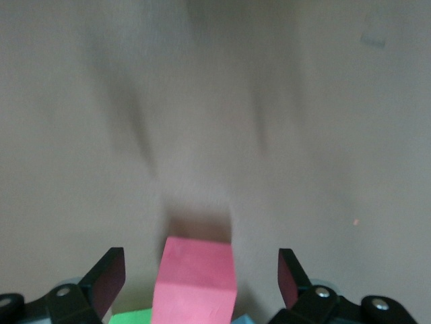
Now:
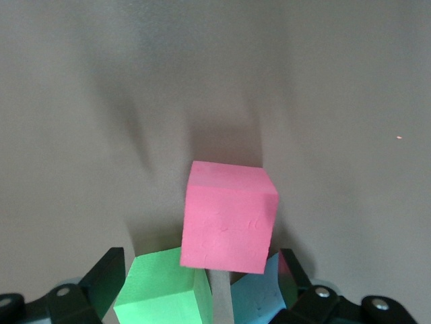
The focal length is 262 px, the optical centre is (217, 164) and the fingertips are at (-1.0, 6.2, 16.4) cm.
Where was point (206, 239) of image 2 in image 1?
[172, 323]
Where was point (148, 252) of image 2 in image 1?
[123, 312]
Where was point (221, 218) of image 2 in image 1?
[185, 309]
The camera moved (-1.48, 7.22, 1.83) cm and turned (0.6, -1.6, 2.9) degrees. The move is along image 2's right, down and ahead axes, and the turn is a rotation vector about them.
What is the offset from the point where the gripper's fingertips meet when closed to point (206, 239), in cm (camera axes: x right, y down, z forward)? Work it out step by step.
Same point in image 1: (172, 323)
Lens distortion: small
Corrected for the turn = (172, 323) rotated by (-0.6, 1.6, -2.9) degrees = (187, 328)
Disparity in y = 328 - 239 = 89 px
Pixels from centre = 328 - 164 = 164 px
Depth = (focal length * move down - pixels from centre * move ahead) / disparity = (262 * 7.22 - 164 * 1.83) / 89 = (1891.64 - 300.12) / 89 = 1591.52 / 89 = 17.9 cm
Right of the camera = (x - centre x) * depth / focal length = (206 - 217) * 17.9 / 262 = -0.8 cm
Down from the camera = (y - centre y) * depth / focal length = (239 - 164) * 17.9 / 262 = 5.1 cm
Offset = (right, down, depth) - fingertips = (-0.8, 5.1, 17.9) - (-1.0, 6.2, 16.4) = (0.2, -1.1, 1.5) cm
Between the fingers? no
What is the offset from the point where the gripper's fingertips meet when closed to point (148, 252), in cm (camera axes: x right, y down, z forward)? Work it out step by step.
Same point in image 1: (123, 312)
Lens distortion: small
Corrected for the turn = (123, 312) rotated by (-0.6, 1.6, -2.9) degrees = (138, 319)
Disparity in y = 319 - 252 = 67 px
Pixels from centre = 319 - 164 = 155 px
Depth = (focal length * move down - pixels from centre * move ahead) / disparity = (262 * 7.22 - 155 * 1.83) / 67 = (1891.64 - 283.65) / 67 = 1607.99 / 67 = 24.0 cm
Right of the camera = (x - centre x) * depth / focal length = (148 - 217) * 24.0 / 262 = -6.3 cm
Down from the camera = (y - centre y) * depth / focal length = (252 - 164) * 24.0 / 262 = 8.1 cm
Offset = (right, down, depth) - fingertips = (-6.3, 8.1, 24.0) - (-1.0, 6.2, 16.4) = (-5.3, 1.9, 7.6) cm
Between the fingers? no
